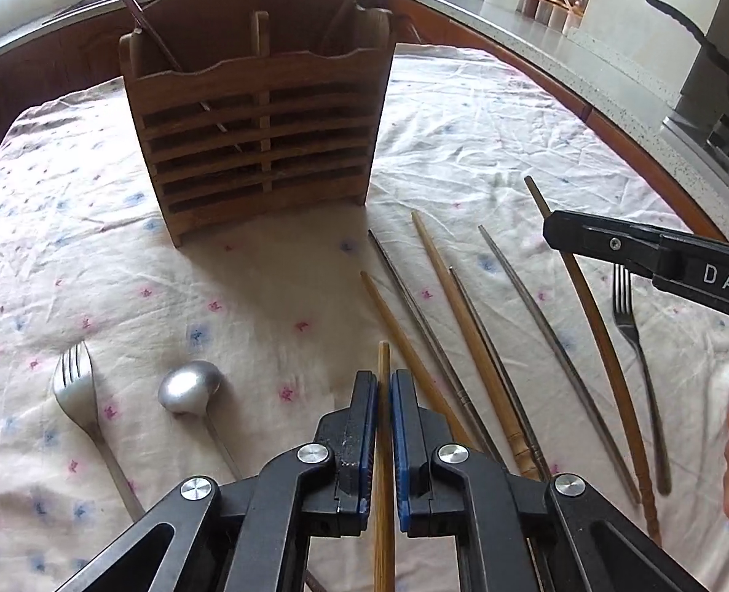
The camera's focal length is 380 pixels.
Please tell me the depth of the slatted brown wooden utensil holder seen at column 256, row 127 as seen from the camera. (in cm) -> 18.9 centimetres or so.
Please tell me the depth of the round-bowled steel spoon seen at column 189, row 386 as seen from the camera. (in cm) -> 16.9 centimetres or so.
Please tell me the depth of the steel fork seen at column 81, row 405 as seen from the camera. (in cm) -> 14.6 centimetres or so.
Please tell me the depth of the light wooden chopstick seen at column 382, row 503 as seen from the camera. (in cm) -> 10.9 centimetres or so.
